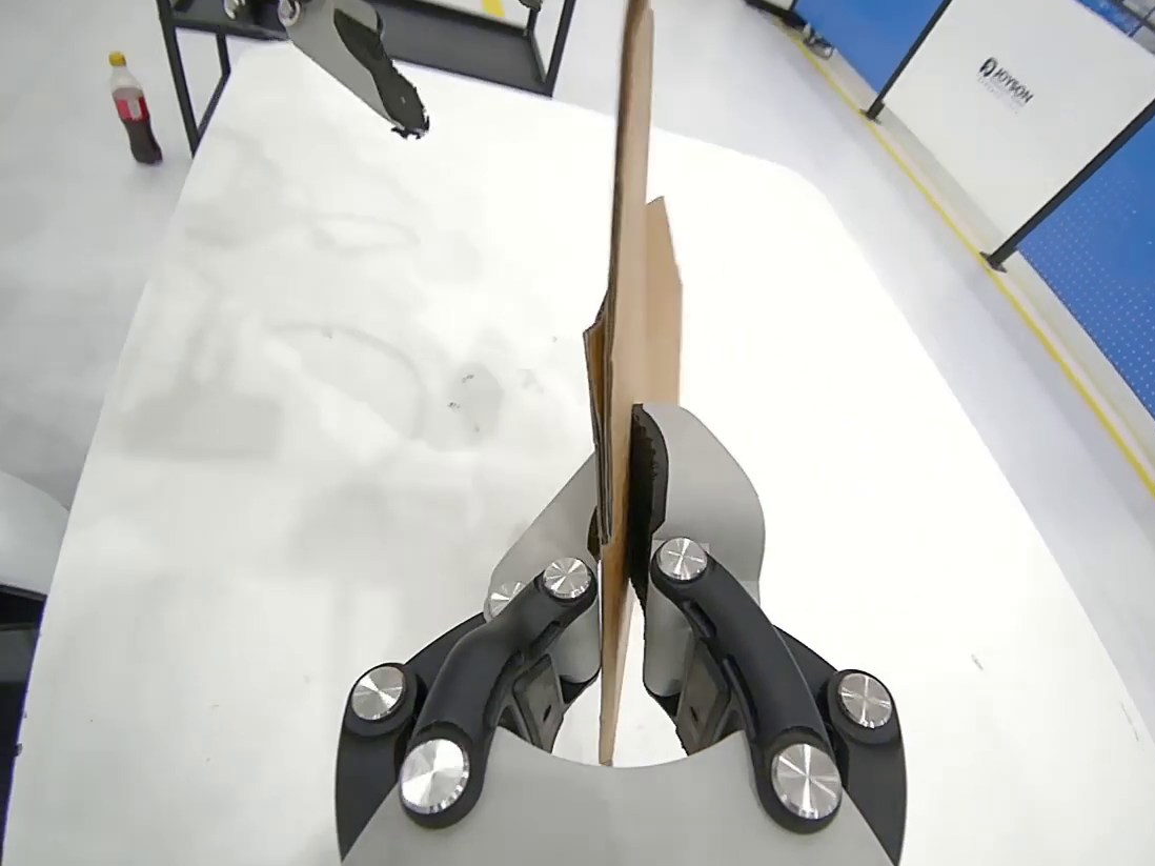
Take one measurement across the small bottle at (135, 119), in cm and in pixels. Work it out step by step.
Physical size ≈ 24.0 cm
Endpoints: (114, 51), (150, 165)
Apparent size = √((150 − 114)² + (165 − 51)²) = 120 px
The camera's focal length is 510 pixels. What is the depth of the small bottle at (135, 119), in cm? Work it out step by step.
Distance from the camera = focal length × physical size / apparent size = 510 × 24.0 / 120 = 102.0 cm
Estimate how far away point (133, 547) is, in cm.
19.6
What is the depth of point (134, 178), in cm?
109.6
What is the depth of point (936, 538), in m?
0.35
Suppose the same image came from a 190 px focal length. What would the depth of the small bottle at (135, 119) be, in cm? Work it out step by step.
Distance from the camera = focal length × physical size / apparent size = 190 × 24.0 / 120 = 38.0 cm
